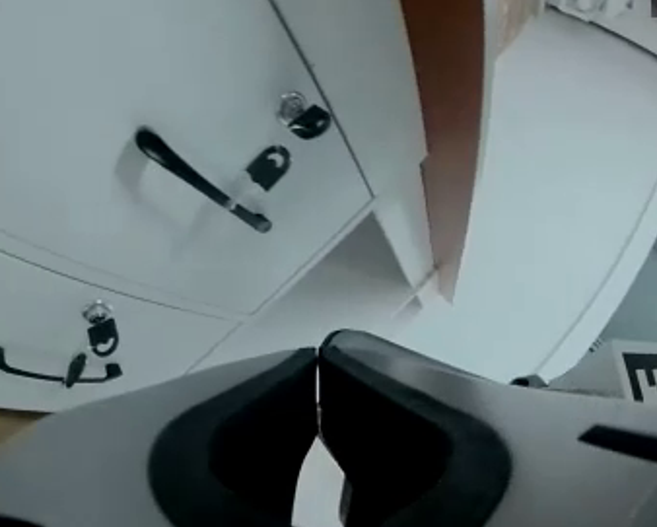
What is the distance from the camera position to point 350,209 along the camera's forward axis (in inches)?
10.76

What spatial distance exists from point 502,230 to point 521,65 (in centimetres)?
100.3

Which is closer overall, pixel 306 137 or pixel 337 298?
pixel 306 137

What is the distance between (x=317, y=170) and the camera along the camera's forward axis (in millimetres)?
207

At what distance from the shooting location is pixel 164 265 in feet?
0.597

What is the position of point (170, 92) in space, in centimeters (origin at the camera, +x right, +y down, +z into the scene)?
(-7.2, -7.5, 10.7)

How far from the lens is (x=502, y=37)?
3.827 feet

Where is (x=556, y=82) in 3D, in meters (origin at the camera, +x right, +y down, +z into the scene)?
(1.220, -0.878, 1.132)

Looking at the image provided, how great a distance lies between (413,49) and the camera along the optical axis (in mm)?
171

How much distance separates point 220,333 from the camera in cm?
29.4

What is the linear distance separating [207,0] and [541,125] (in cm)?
157.2

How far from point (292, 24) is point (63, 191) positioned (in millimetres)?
141

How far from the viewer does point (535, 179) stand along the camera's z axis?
42.86 inches

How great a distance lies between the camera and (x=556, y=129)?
1.093 metres

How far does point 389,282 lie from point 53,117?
75.0 centimetres

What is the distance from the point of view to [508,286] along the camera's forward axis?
1045 millimetres

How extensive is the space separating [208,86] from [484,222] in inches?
48.34

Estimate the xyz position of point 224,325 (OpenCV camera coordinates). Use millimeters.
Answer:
(-102, 64, 287)

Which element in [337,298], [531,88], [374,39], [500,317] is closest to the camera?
[374,39]

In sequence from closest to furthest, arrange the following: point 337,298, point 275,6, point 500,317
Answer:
point 275,6 < point 337,298 < point 500,317

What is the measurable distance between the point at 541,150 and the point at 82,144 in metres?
1.532

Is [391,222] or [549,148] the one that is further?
[549,148]

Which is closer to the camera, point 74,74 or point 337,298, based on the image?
point 74,74
